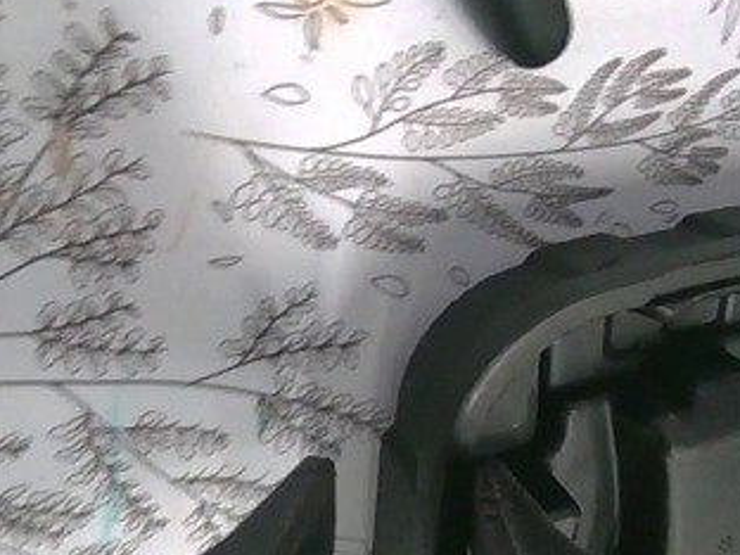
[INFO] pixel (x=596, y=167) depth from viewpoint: 167 mm
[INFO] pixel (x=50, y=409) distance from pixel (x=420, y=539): 60 mm
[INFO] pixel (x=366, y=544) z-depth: 173 mm
